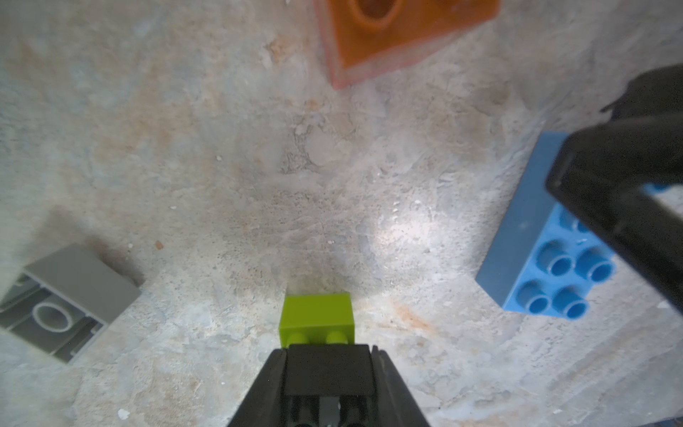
How far does the camera sit from the black brick @ (327, 370) (millimetres)? 78
From this vantage point, how far off is the lime green brick @ (316, 320) (millimetres)? 96
camera to the longer light blue brick @ (535, 251) distance pls
(Unit: millimetres) 83
Depth estimate for point (124, 324), please. (Unit: millimetres) 113
Does the gap between the lens and point (546, 91) exceed 33 millimeters? Yes
What's the depth to point (225, 191) (millimetres)? 90
The longer light blue brick @ (535, 251) from the lime green brick @ (316, 320), distance (millimetres)? 83
Which lies at a shorter distance from the camera: point (453, 246) or point (544, 194)? point (544, 194)
